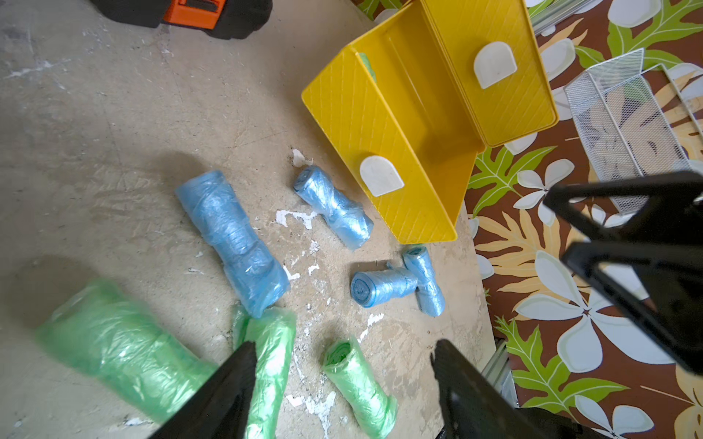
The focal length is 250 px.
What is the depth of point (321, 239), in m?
0.287
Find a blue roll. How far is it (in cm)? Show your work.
Pixel: (255, 271)
Edge pixels: (196, 177), (273, 303)
Span in pixels = sqrt((273 - 196)^2 + (303 - 177)^2) = 148 px
Actual span: about 10.4 cm
Distance = focal length * actual span / span in pixels = 250 * 10.4 / 148 = 17.6 cm
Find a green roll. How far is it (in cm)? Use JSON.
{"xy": [101, 334], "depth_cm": 12.5}
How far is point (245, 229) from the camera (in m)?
0.194
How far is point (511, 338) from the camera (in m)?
0.662
